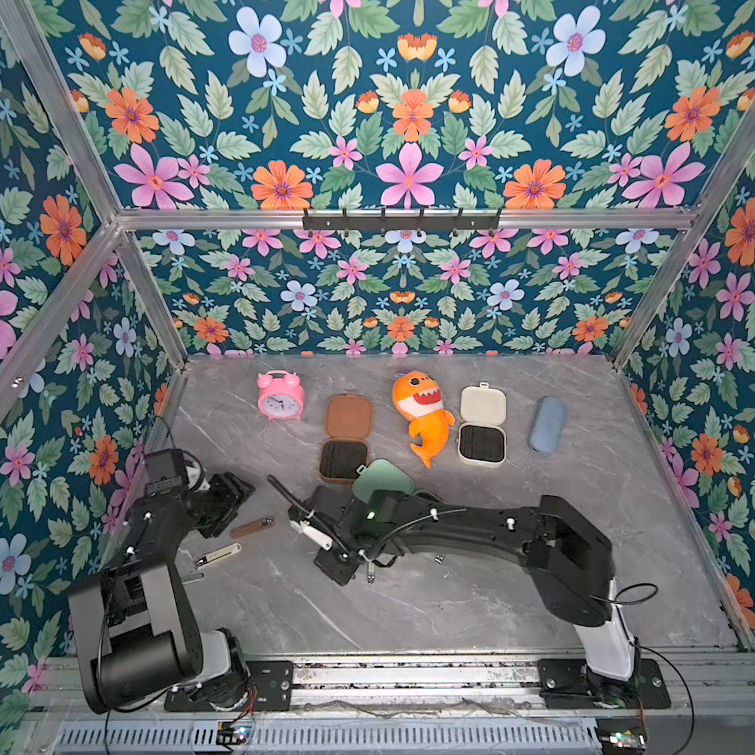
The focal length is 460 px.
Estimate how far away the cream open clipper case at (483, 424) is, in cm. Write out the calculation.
Edge pixels: (460, 424), (506, 424)
True span ≈ 10.7 cm
Span in pixels = 506 - 460 = 46 px
Distance from the camera = focal length × true span / span in pixels = 460 × 10.7 / 46 = 107.0 cm
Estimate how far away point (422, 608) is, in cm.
83.7
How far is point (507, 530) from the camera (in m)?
0.51
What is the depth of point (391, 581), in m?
0.87
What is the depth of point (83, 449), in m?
0.89
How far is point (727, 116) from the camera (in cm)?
81.8
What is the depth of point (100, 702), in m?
0.42
